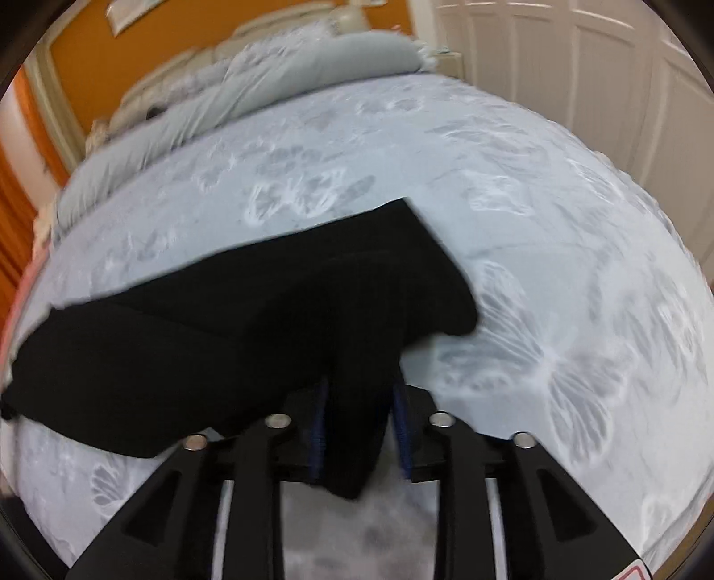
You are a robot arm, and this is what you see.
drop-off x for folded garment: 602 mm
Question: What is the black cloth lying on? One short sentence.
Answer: The black cloth is lying on a bed with a pale patterned sheet.

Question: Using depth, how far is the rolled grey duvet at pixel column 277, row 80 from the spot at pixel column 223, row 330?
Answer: Somewhere around 75.5 centimeters.

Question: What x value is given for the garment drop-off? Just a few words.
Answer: 602 mm

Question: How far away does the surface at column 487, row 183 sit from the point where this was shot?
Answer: Its depth is about 22.1 centimeters.

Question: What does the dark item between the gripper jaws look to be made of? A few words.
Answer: Soft fabric

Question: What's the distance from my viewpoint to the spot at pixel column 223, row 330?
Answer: The camera is 17.1 centimeters from the spot at pixel column 223, row 330.

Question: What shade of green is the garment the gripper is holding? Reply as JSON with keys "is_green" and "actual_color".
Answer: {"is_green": false, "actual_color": "black"}

